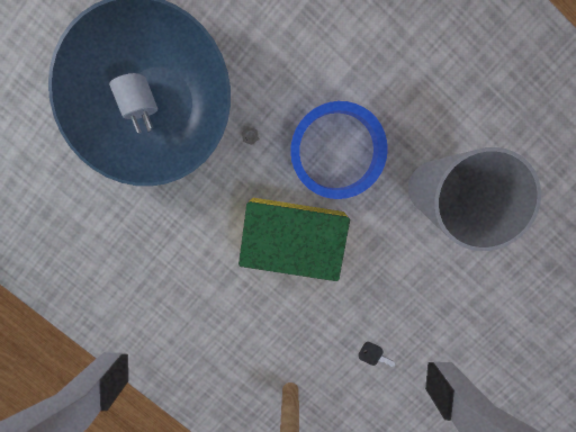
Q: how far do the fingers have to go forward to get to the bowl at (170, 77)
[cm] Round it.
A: 26 cm
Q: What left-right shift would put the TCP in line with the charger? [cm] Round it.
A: 13 cm to the left
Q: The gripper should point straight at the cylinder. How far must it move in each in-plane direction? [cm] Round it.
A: 1 cm to the right, then 18 cm down
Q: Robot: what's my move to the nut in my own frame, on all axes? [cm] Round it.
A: 4 cm to the left, then 10 cm up, then 25 cm forward
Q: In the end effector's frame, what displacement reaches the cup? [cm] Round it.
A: 18 cm to the right, then 4 cm up, then 22 cm forward
